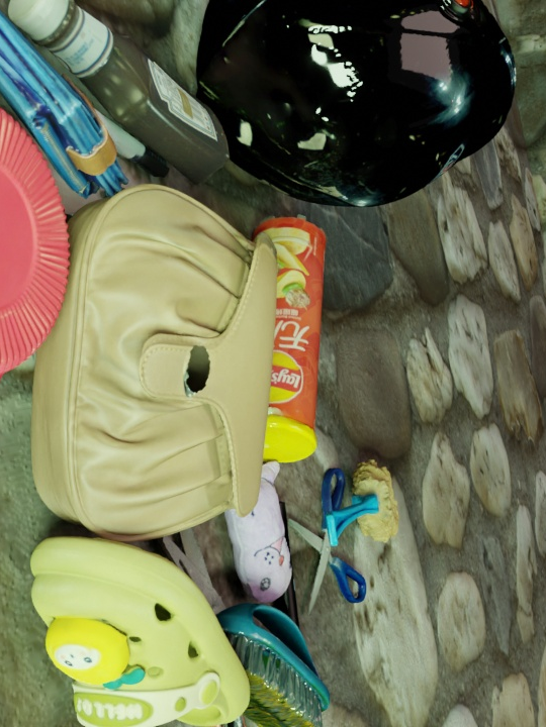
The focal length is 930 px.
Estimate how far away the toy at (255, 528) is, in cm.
73.0
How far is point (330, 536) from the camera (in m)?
0.87
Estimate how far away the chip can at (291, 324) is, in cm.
79.5
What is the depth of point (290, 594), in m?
0.76
